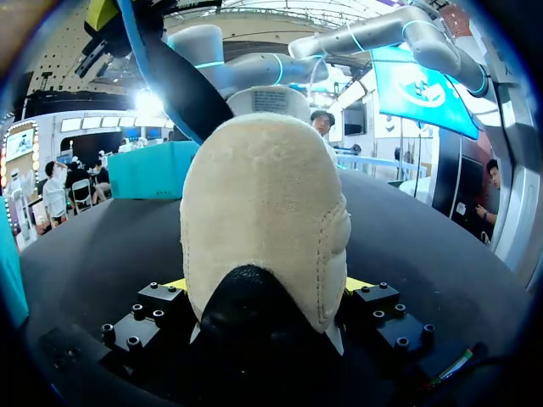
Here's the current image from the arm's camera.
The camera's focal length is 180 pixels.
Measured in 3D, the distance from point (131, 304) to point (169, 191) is 13.0 in.
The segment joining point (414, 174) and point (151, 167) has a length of 117.9 in.
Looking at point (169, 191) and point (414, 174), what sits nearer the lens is point (169, 191).
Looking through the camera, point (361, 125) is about 173.2 in away.
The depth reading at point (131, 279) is 5.2 in.
